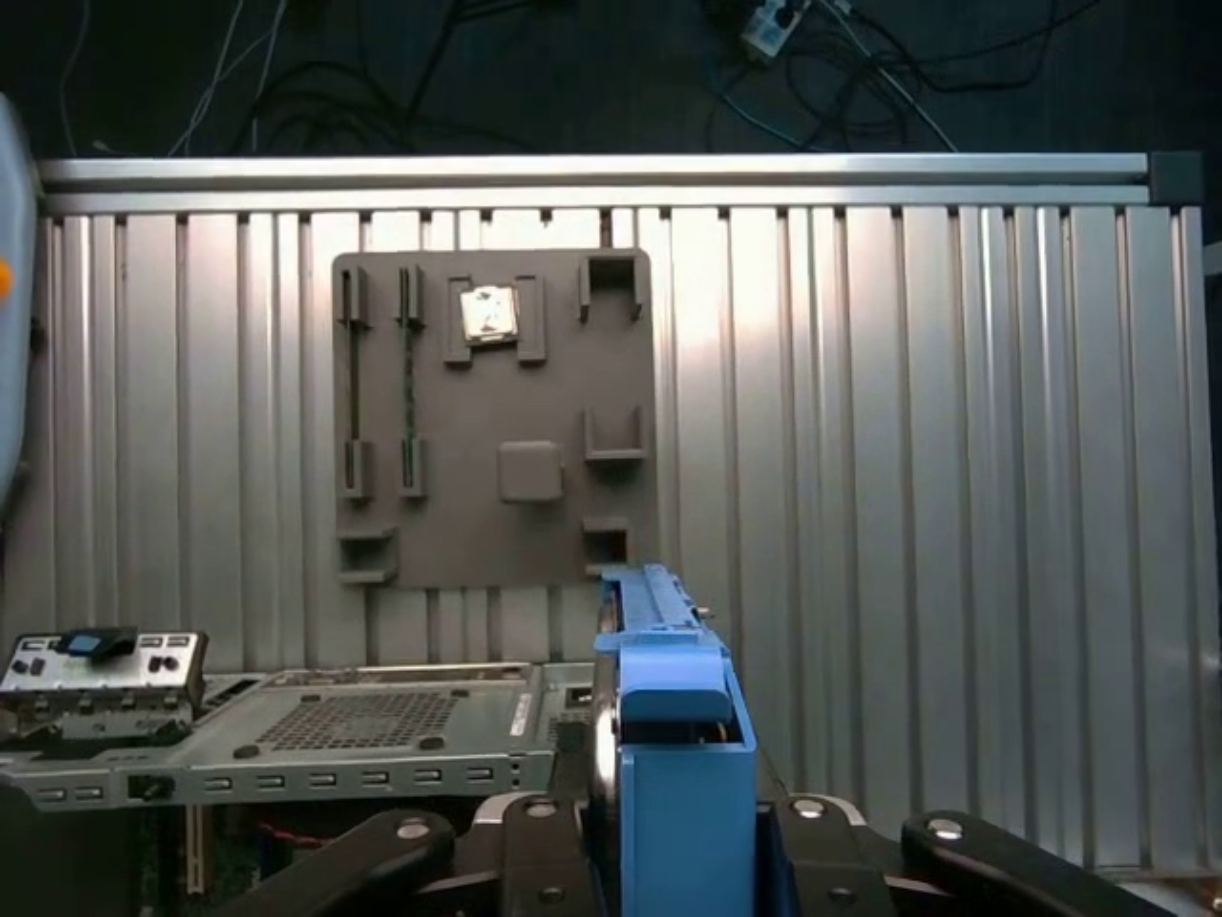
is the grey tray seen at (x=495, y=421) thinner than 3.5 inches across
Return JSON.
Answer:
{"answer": false}
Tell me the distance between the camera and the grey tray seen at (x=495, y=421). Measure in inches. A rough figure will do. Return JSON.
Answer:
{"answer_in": 19}
